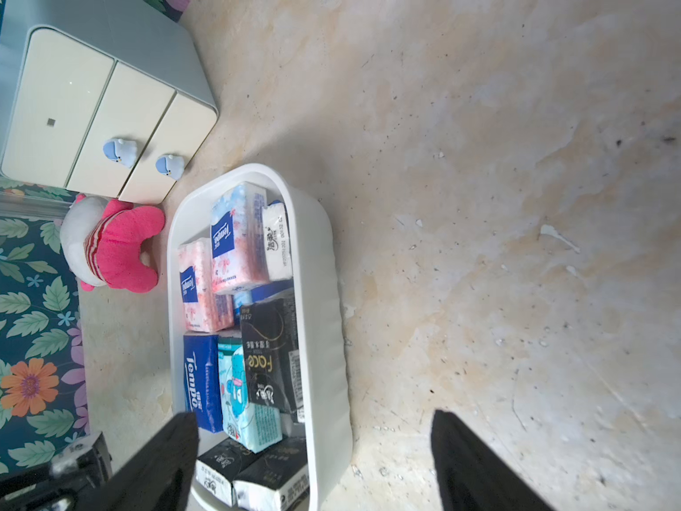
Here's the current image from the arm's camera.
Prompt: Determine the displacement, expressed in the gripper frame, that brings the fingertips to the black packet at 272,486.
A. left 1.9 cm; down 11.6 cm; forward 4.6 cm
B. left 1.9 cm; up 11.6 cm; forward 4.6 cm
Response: A. left 1.9 cm; down 11.6 cm; forward 4.6 cm

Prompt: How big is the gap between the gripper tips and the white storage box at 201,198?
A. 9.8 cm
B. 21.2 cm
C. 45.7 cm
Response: B. 21.2 cm

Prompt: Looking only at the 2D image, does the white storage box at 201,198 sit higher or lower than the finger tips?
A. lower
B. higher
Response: B. higher

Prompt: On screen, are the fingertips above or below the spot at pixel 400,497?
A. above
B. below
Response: A. above

